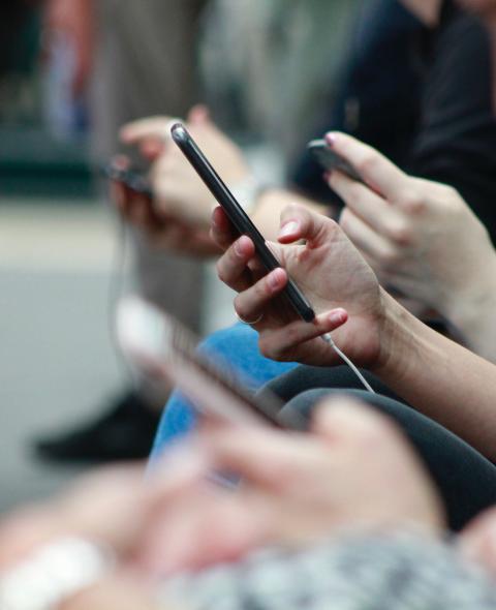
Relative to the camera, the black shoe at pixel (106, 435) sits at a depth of 3.11 meters.
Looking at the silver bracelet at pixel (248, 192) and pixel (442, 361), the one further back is the silver bracelet at pixel (248, 192).
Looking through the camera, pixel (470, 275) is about 1.74 meters away.
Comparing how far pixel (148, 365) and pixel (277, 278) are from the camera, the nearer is pixel (148, 365).
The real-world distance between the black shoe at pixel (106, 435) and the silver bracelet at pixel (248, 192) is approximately 1.11 meters.
